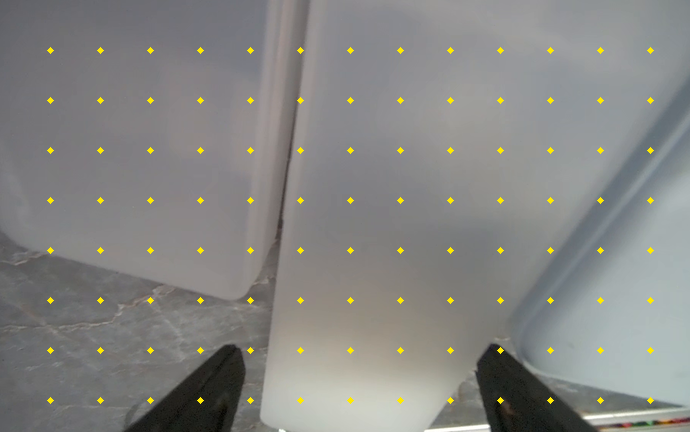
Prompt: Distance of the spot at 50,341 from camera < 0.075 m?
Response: No.

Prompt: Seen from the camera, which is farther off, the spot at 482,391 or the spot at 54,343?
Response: The spot at 54,343.

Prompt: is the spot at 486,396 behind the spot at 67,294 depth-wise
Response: No.

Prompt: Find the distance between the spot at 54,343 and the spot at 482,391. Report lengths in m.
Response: 0.211 m.

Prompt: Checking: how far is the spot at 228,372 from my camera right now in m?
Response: 0.089 m.

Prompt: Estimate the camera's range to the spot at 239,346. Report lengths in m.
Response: 0.131 m.

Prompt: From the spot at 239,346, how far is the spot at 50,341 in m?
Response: 0.104 m.

